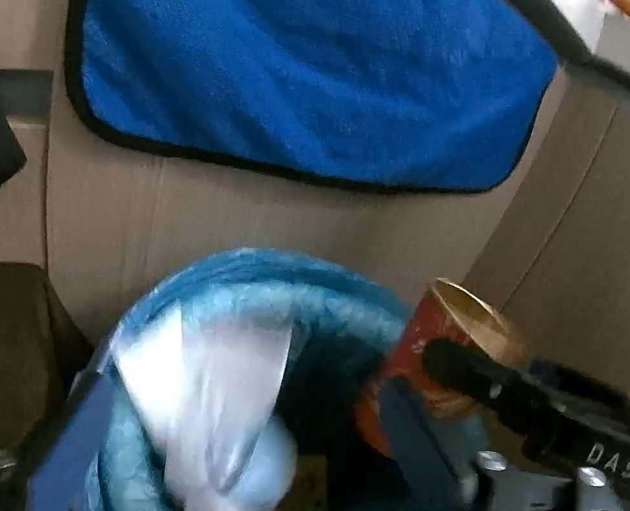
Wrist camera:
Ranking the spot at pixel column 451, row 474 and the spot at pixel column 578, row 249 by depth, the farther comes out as the spot at pixel column 578, row 249.
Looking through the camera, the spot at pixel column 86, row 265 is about 22 centimetres away.
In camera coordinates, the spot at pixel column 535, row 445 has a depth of 10 centimetres.
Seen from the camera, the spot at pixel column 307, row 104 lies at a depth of 21 centimetres.
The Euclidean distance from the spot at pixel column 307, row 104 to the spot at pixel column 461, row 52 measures 12 centimetres.
